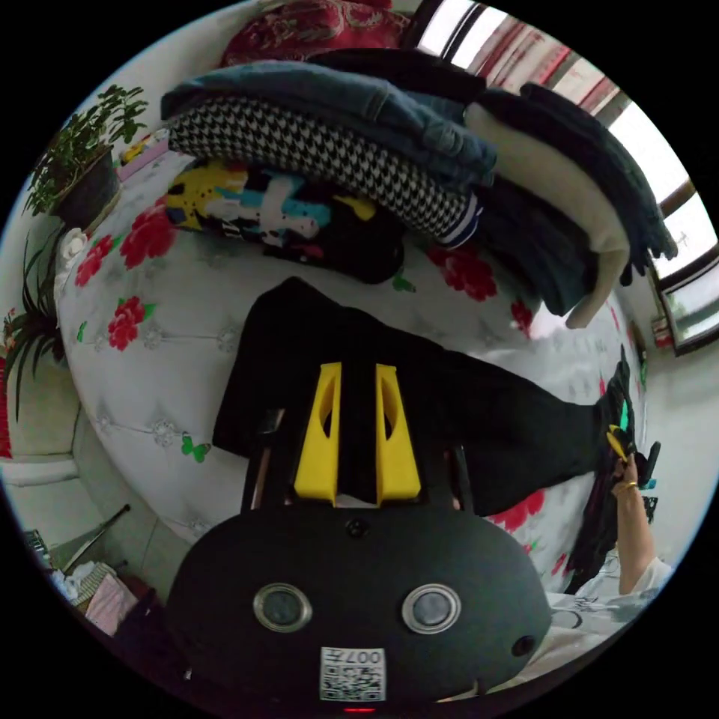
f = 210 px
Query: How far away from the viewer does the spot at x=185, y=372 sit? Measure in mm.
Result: I'd say 205 millimeters.
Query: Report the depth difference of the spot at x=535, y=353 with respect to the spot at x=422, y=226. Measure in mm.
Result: By about 115 millimeters.
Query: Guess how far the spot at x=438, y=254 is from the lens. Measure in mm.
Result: Roughly 331 millimeters.
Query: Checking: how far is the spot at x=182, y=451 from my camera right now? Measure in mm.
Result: Looks like 183 millimeters.
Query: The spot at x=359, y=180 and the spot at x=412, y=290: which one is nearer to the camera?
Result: Going with the spot at x=359, y=180.
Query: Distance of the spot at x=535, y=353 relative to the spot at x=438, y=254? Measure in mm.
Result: ~276 millimeters
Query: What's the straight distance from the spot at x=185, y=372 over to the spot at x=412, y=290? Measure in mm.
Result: Roughly 329 millimeters.
